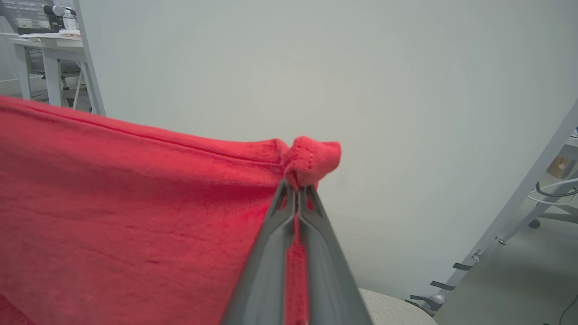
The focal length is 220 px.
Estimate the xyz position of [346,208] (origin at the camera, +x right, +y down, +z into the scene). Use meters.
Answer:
(0.160, 0.128, 0.609)

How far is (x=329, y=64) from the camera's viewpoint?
466 mm

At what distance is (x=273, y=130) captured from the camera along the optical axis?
57.0cm

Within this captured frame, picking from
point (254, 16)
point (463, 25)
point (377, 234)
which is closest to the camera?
point (463, 25)

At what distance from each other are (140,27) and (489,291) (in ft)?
5.640

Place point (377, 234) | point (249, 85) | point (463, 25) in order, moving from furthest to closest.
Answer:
point (377, 234) > point (249, 85) > point (463, 25)

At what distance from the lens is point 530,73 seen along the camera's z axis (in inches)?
14.61

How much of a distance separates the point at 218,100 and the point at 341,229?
0.497 metres

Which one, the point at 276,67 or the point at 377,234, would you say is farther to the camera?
the point at 377,234

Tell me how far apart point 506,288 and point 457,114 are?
118.9 cm

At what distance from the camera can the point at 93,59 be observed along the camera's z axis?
2.110 ft

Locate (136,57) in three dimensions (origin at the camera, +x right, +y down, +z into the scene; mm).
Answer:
(-420, -291, 597)

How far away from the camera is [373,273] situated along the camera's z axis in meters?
0.684

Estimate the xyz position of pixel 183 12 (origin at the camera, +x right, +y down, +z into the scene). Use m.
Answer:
(-0.247, -0.353, 0.507)

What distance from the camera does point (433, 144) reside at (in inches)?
18.58

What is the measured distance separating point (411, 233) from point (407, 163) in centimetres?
20.9

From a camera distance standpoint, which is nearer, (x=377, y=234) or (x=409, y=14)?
(x=409, y=14)

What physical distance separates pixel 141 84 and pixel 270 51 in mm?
412

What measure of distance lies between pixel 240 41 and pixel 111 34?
398 mm

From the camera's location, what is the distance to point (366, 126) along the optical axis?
1.631ft

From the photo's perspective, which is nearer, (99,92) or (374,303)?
(374,303)

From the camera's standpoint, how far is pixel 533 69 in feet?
1.206

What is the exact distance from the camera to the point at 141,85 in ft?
2.076
